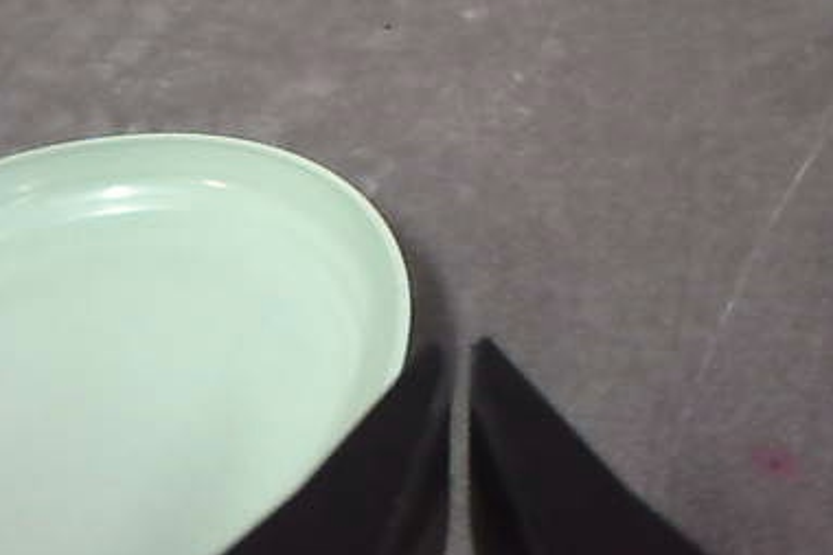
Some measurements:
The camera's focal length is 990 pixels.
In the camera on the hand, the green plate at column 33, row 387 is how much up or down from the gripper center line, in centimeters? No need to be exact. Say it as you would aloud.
down: ten centimetres
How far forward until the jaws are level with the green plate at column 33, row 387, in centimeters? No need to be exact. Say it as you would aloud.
fourteen centimetres
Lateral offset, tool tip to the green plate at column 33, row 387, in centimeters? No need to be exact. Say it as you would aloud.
left: twelve centimetres
